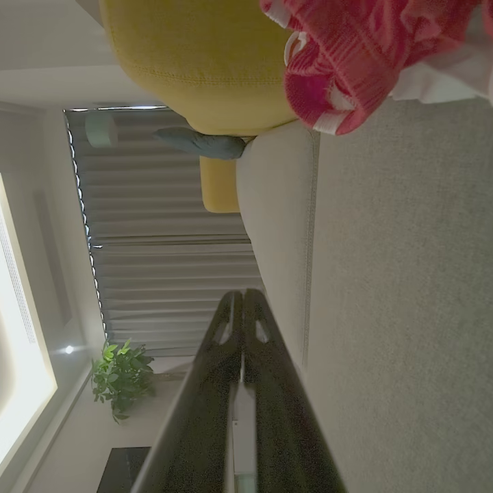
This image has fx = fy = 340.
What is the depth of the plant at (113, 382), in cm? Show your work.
Real size: about 67.6 cm
Endpoints: (95, 399), (145, 354)
Apparent size = sqrt((145 - 95)^2 + (399 - 354)^2) = 67 px
Distance from the camera = focal length * real size / apparent size = 340 * 67.6 / 67 = 343.0 cm
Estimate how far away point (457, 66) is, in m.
0.128
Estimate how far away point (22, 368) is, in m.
3.023
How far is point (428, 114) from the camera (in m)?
0.176
